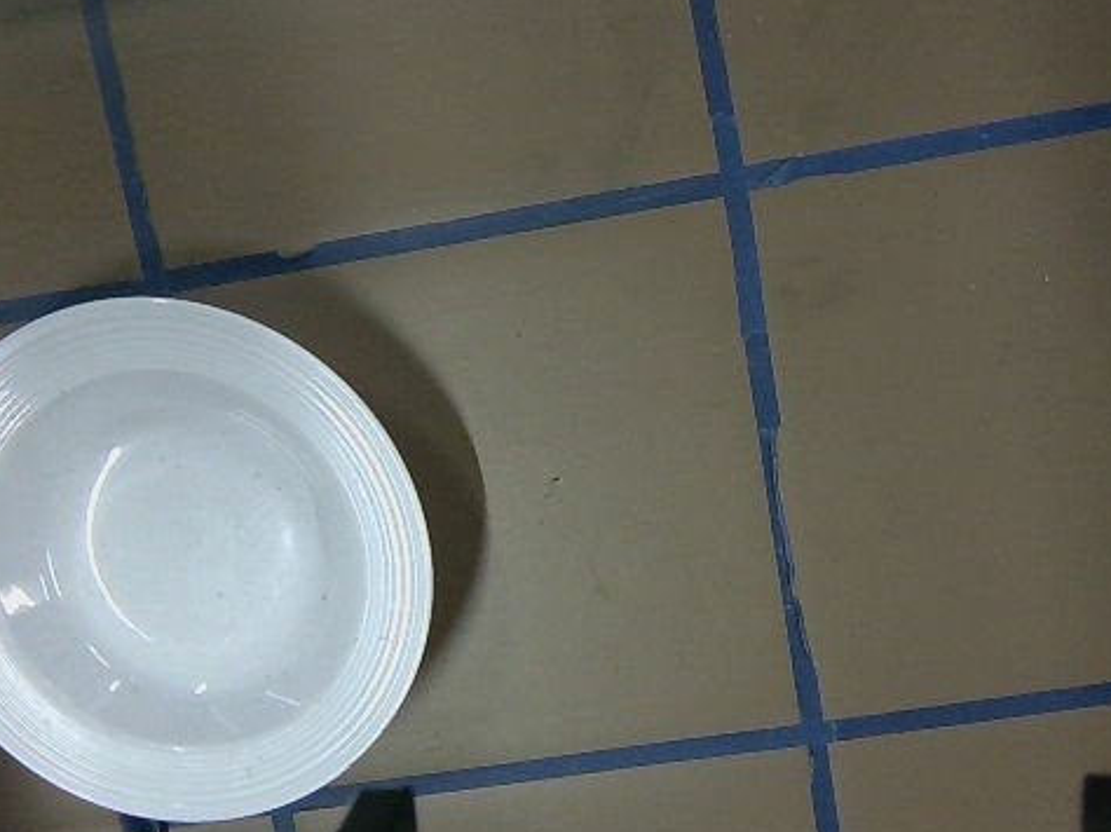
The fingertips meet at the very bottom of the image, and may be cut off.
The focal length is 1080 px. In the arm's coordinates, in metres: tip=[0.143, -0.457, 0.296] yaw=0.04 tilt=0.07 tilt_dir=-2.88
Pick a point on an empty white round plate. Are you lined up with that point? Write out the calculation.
Empty white round plate: at (167, 556)
Going straight down, the gripper lands at: (739, 473)
Gap right in the image ~ -0.250 m
Gap up in the image ~ -0.033 m
Image right, in the arm's axes = (cos(yaw), sin(yaw)) = (cos(0.04), sin(0.04)) = (0.999, 0.040)
Image up, in the arm's axes = (-sin(yaw), cos(yaw)) = (-0.040, 0.999)
Move = gap right * image right + gap up * image up = -0.250 * (0.999, 0.040) + (-0.033) * (-0.040, 0.999) = (-0.248, -0.043) m
Goal = tip + move = (0.143, -0.457) + (-0.248, -0.043) = (-0.105, -0.500) m
Length of the move = sqrt((-0.248)**2 + (-0.043)**2) = 0.252 m
Lined up (within 0.02 m)? 0.252 >= 0.02, so no
